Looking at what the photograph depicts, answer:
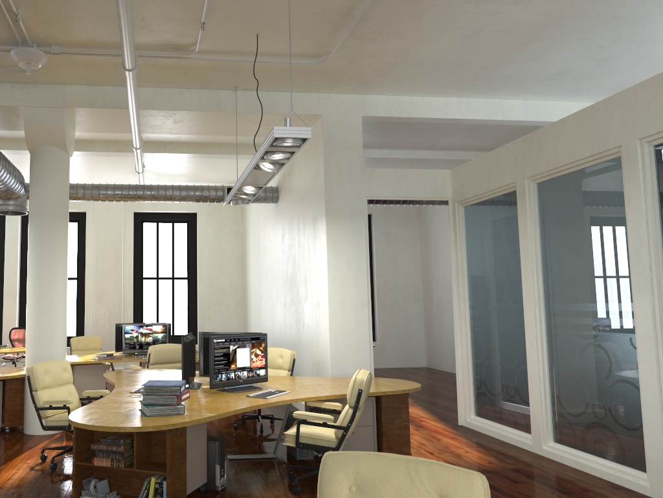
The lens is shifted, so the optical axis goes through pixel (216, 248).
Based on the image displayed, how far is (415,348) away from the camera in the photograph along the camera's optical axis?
14.7m

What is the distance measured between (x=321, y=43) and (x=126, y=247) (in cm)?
881

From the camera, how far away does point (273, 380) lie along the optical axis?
6.48 m

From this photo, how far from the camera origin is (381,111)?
7.84m

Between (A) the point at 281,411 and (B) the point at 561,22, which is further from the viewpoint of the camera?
(A) the point at 281,411

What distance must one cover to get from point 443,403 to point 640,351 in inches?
185

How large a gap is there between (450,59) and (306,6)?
2235 millimetres

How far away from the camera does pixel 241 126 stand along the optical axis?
8.23 metres

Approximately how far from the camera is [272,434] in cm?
713

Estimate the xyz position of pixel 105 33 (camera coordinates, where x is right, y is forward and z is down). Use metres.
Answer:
(-1.17, 6.02, -2.26)

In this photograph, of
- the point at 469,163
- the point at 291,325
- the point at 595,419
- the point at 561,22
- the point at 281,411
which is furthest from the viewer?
the point at 291,325

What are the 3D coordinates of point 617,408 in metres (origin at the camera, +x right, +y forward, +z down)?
(3.58, 5.13, 1.43)

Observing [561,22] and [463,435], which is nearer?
[561,22]

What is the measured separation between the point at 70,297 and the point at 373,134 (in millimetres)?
13840

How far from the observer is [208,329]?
1417cm

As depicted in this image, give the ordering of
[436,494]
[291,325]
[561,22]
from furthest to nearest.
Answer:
1. [291,325]
2. [561,22]
3. [436,494]

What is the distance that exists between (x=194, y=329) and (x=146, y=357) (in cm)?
486

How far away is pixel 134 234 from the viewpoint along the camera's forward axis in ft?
47.2

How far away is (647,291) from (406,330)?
1022cm

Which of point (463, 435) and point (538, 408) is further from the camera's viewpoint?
point (463, 435)

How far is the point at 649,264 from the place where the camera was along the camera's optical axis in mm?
4733

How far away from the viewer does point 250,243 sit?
13.4m

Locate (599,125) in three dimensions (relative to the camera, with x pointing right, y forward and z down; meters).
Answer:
(3.50, 5.24, -1.13)
